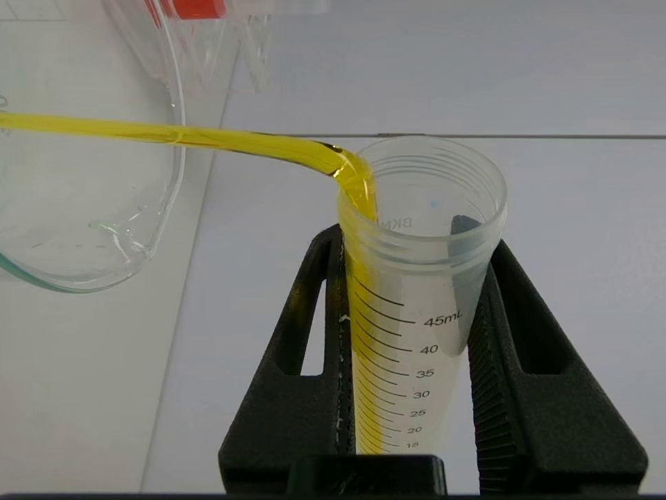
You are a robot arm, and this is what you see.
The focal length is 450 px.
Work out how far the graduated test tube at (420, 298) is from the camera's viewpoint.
Approx. 131mm
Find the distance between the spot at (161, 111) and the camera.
Approx. 337mm
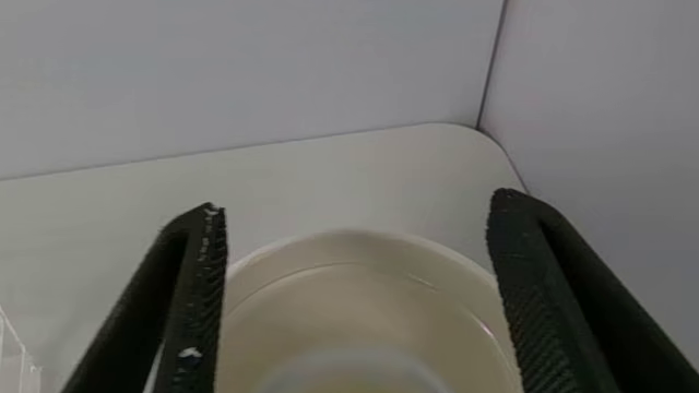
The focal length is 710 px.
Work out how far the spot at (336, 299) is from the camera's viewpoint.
Approx. 161mm
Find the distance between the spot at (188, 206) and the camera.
Approx. 292mm
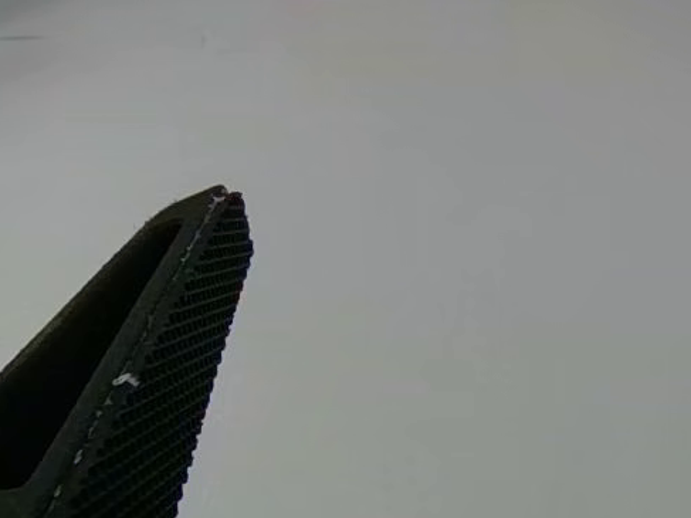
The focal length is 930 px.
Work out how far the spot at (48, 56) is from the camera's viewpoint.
Approx. 489mm
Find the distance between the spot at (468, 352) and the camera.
Approx. 290mm
